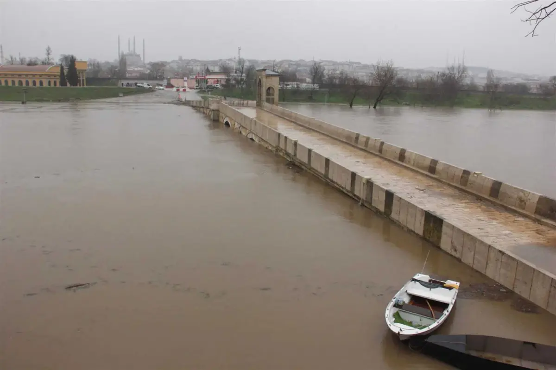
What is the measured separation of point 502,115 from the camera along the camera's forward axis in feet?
149

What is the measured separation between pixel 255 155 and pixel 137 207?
8307 millimetres

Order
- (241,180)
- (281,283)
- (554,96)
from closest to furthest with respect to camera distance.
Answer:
(281,283)
(241,180)
(554,96)

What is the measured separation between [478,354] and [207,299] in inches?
148

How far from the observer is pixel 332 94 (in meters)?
59.0

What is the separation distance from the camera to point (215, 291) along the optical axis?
7461 mm

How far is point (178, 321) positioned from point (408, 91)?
58516 millimetres

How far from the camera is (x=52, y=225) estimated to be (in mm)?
10250

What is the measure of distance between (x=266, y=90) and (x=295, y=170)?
51.7 ft

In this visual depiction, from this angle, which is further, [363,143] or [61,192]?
[363,143]

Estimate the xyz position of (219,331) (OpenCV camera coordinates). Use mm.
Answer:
(-770, 1939, 6379)

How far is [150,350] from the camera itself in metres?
5.95

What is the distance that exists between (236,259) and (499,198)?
18.0 feet

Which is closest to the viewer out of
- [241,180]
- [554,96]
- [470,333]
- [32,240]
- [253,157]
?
[470,333]

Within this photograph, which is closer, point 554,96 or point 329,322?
point 329,322

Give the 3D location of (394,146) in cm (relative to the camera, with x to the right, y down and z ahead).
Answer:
(349, -115, 1441)

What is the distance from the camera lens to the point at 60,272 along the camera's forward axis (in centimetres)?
802

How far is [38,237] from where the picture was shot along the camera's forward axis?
31.3 feet

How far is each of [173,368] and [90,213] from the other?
21.0 ft

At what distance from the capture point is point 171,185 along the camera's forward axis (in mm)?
13898

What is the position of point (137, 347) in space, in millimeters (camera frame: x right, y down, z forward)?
(-1747, 2027, 6004)

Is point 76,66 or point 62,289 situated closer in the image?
point 62,289

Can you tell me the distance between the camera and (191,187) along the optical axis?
13.8 meters
